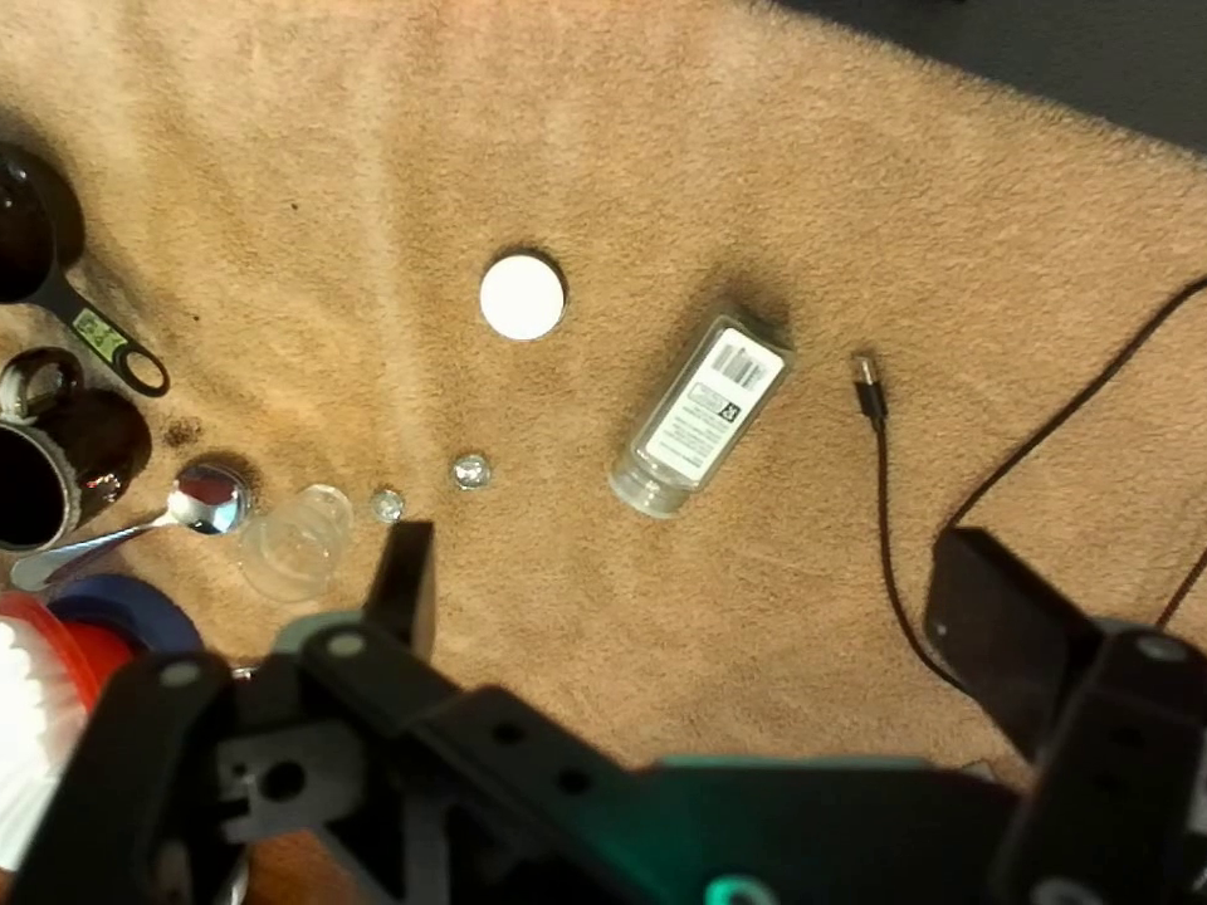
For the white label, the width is 3.1 cm.
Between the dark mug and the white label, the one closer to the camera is the white label.
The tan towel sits 46.9 cm from the camera.
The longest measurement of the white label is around 7.1 cm.
